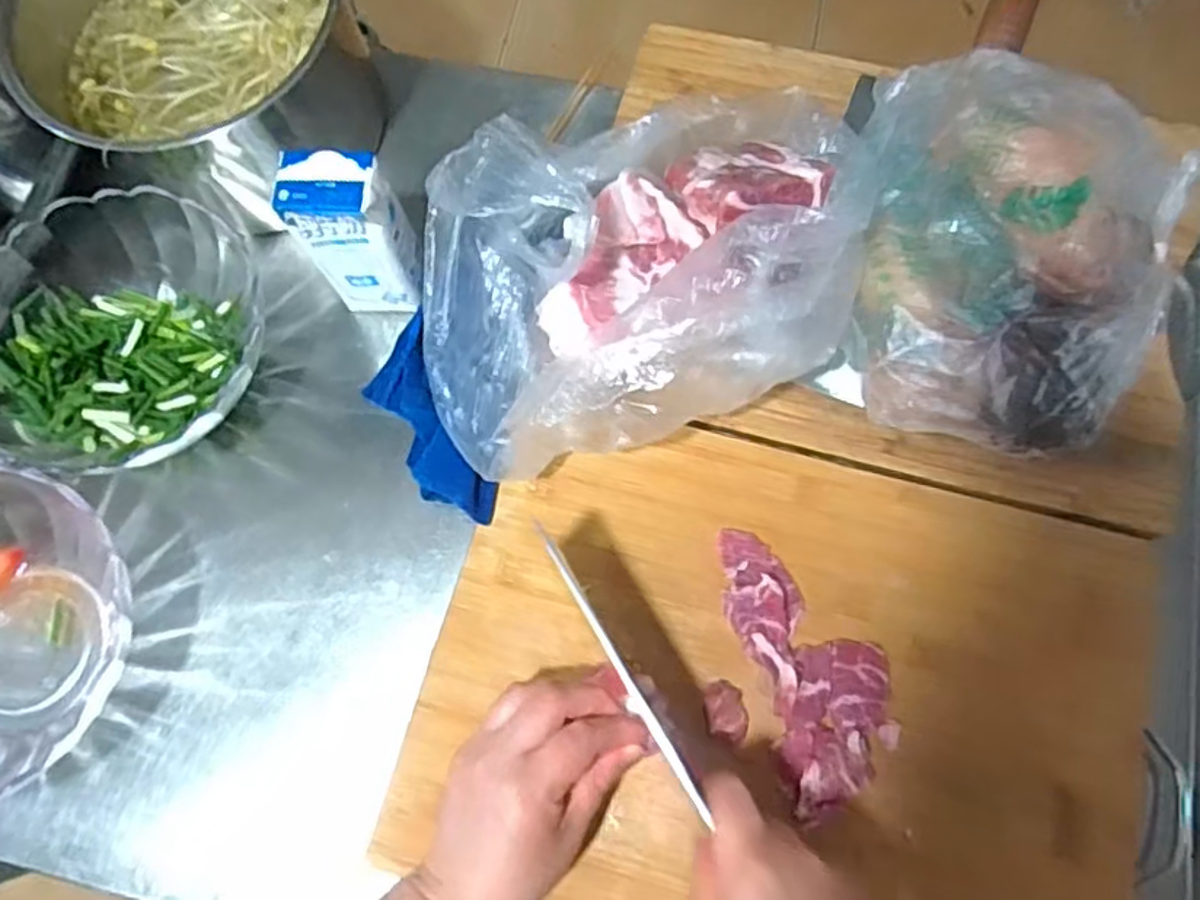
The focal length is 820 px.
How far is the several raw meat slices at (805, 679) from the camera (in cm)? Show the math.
Edge pixels: (730, 529), (828, 813)
Physical span ≈ 16.6 cm
Span in the image = √((828 - 730)² + (813 - 529)²) = 300 px
Depth = focal length × physical span / span in the image = 820 × 16.6 / 300 = 45.4 cm
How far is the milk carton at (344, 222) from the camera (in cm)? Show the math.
Edge pixels: (306, 151), (397, 313)
Physical span ≈ 11.8 cm
Span in the image = √((397 - 306)² + (313 - 151)²) = 186 px
Depth = focal length × physical span / span in the image = 820 × 11.8 / 186 = 52.0 cm
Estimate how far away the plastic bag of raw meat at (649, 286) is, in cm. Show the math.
Edge pixels: (422, 280), (858, 280)
Physical span ≈ 25.8 cm
Span in the image = 858 - 422 = 436 px
Depth = focal length × physical span / span in the image = 820 × 25.8 / 436 = 48.5 cm
